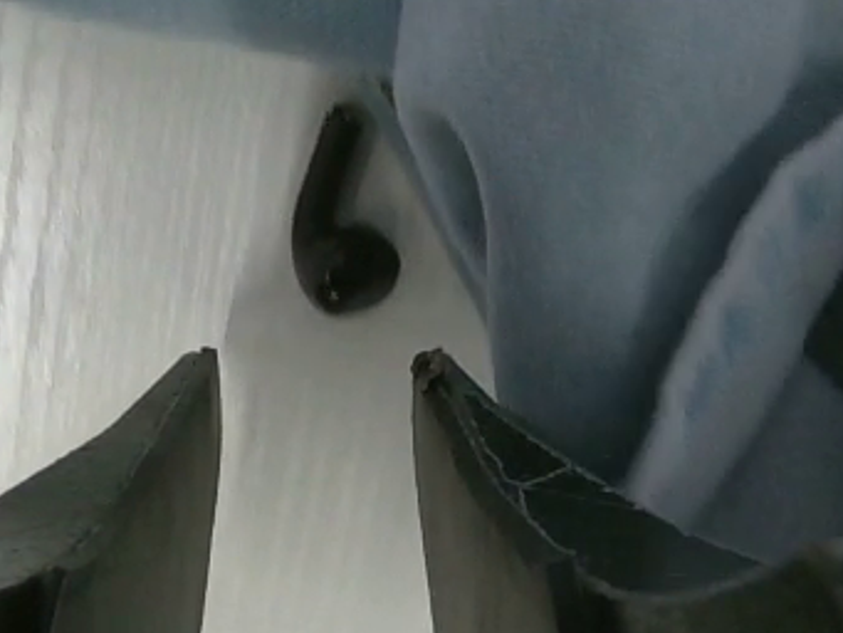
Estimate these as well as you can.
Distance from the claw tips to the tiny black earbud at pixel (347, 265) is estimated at 1.9 cm.
